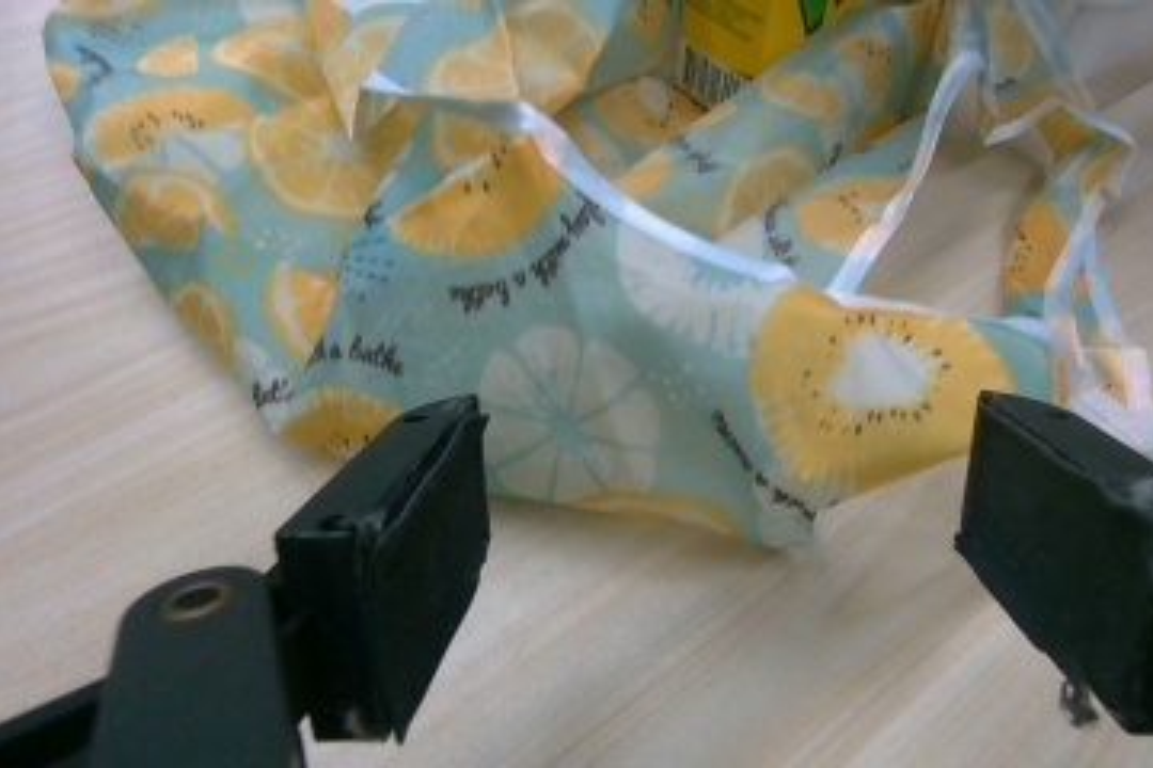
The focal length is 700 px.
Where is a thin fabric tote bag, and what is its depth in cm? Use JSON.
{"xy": [433, 206], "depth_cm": 15.0}
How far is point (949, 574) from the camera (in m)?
0.165
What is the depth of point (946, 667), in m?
0.153
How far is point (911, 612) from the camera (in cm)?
15.9
